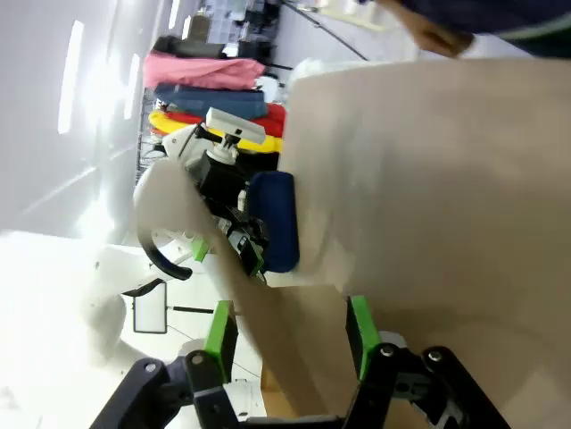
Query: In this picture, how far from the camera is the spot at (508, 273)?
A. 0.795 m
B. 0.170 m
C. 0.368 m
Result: B
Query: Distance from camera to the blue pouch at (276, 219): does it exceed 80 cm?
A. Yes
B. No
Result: B
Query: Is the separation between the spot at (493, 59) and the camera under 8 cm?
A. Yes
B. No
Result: B
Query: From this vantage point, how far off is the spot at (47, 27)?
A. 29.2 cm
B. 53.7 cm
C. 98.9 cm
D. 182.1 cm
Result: D
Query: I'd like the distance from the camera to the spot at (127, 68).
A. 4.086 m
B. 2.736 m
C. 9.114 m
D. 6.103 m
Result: A
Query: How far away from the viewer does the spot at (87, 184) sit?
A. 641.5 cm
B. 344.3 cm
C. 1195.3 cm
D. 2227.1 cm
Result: B
